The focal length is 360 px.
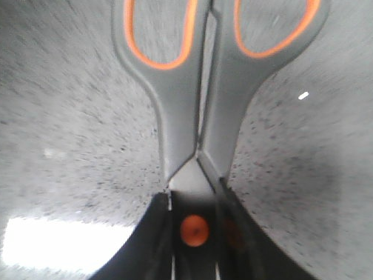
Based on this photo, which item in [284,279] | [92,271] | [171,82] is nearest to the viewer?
[284,279]

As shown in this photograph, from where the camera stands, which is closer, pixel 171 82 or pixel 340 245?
pixel 171 82

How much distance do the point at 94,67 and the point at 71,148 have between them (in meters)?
0.06

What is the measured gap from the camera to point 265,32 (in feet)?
0.91

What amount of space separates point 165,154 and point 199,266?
0.117 ft

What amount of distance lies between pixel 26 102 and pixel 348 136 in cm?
23.9

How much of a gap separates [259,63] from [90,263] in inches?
8.11

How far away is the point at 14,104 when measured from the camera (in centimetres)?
26.7

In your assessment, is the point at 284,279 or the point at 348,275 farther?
the point at 348,275

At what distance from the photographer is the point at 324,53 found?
277 mm

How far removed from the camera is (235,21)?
110 millimetres

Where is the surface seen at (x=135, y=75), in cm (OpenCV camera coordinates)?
(-1.6, -1.9, 10.9)

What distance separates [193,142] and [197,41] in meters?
0.03

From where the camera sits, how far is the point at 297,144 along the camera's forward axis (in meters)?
0.27

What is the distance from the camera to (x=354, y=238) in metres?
0.27

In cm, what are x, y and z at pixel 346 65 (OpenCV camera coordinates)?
(12.2, -5.7, 27.7)

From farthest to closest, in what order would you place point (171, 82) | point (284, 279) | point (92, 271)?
point (92, 271)
point (171, 82)
point (284, 279)

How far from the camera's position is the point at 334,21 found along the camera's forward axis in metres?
0.28

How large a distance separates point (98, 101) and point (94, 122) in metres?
0.02

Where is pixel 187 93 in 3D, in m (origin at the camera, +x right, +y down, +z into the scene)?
(0.000, -0.014, 0.110)

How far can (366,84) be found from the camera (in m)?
0.28

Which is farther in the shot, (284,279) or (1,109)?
(1,109)

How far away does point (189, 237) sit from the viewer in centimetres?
11.2
